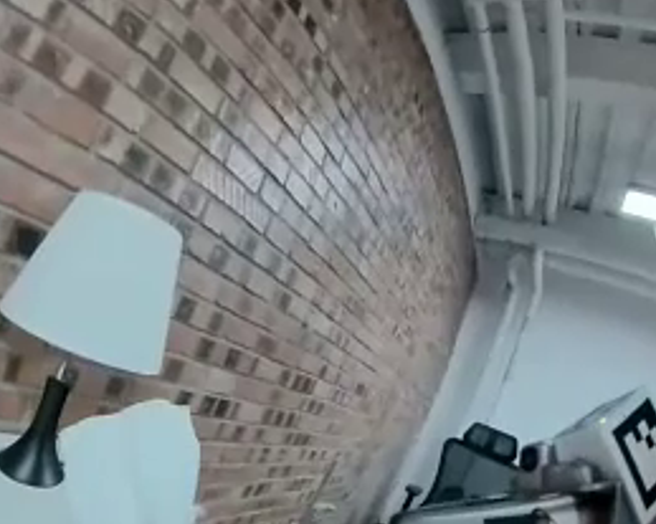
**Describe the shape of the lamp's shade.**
The shade is a tapered cylinder, like a cone with its top cut off.

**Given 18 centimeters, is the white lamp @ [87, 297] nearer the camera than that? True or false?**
false

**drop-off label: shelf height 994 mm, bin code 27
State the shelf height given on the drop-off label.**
The shelf height is 994 mm.

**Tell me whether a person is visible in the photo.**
No, nobody is visible.

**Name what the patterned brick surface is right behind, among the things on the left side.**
The lamp.

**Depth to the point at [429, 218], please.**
about 189.2 centimeters

